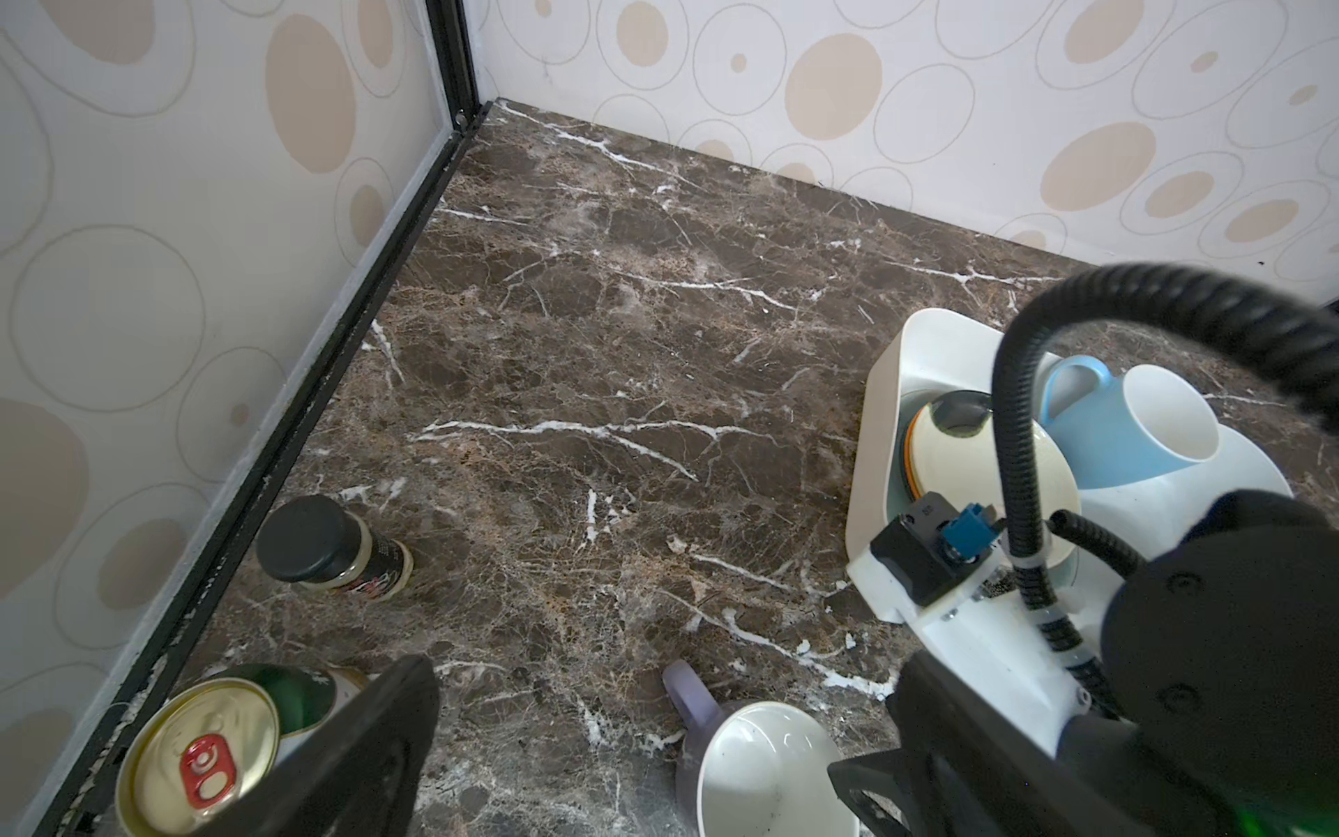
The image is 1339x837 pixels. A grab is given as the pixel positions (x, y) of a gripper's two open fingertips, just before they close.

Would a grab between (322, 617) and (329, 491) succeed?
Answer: Yes

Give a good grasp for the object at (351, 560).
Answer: [[287, 610], [369, 501]]

